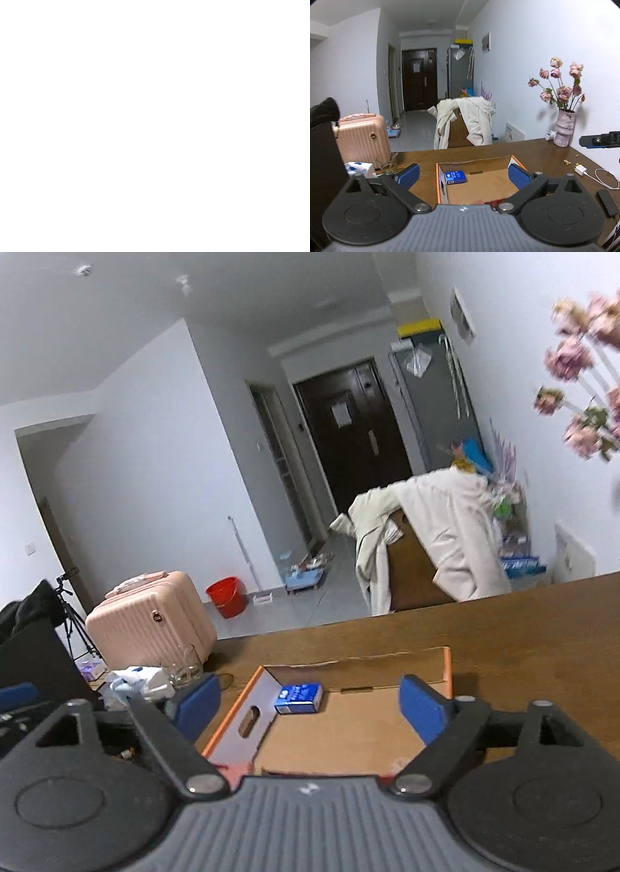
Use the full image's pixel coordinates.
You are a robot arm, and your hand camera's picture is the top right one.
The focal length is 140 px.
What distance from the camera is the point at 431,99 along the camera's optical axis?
15.372ft

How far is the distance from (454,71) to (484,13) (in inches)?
55.28

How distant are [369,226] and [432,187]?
0.52 m

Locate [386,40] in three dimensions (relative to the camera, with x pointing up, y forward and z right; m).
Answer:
(2.021, 2.484, -1.758)

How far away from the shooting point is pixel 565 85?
794 mm

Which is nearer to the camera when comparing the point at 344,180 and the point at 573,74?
the point at 344,180

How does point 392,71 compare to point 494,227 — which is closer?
point 494,227

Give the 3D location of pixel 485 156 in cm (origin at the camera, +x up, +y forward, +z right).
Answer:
(-13.9, 73.1, 10.6)

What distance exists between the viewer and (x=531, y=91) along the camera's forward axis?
1.23 m

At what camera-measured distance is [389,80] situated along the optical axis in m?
3.27

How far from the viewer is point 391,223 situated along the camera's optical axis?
0.142 feet

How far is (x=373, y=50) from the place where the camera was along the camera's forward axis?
1.98 meters

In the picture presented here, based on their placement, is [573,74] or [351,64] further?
[351,64]

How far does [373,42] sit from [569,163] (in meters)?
3.16

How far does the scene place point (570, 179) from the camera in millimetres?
76

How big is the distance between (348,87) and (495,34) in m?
2.80

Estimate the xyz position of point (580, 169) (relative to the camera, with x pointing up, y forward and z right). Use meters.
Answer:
(-0.193, 0.514, 0.560)

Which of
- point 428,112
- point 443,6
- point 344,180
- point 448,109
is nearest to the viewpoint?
point 344,180

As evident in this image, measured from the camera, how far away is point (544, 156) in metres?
0.71

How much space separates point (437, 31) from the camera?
143.86 inches

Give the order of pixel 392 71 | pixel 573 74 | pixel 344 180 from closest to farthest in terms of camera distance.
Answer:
1. pixel 344 180
2. pixel 573 74
3. pixel 392 71

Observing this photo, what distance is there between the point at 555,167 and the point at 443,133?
935 mm

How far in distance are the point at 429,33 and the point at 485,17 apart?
2.45 meters
